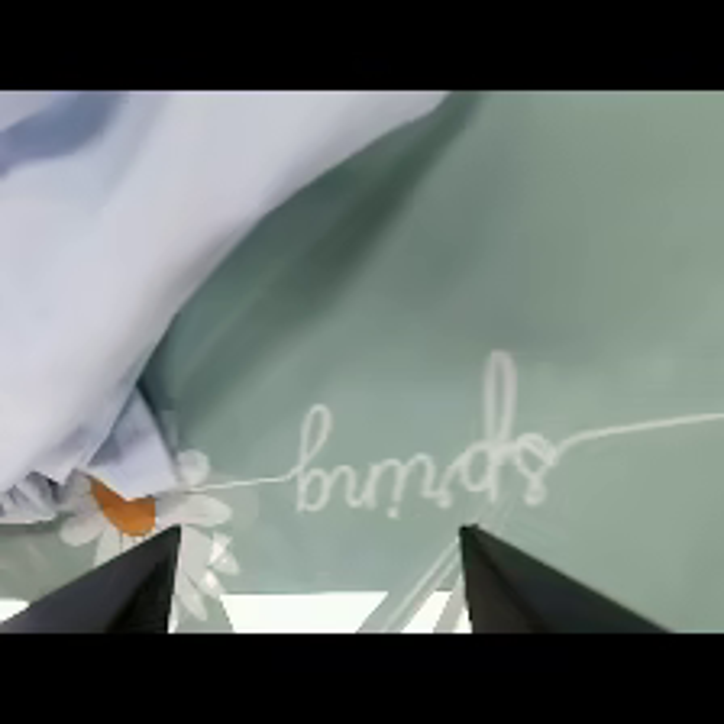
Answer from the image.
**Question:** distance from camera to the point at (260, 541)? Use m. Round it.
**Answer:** Approximately 0.29 meters.

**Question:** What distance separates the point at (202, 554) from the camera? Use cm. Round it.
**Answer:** That's 31 centimeters.

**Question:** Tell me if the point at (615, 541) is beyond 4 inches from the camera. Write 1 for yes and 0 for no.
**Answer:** 1

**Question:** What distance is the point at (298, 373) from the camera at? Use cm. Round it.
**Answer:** About 25 centimeters.

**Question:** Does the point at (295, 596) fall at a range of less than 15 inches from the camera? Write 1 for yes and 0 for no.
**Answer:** 1

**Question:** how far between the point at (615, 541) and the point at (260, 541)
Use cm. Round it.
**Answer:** Around 13 centimeters, point to point.

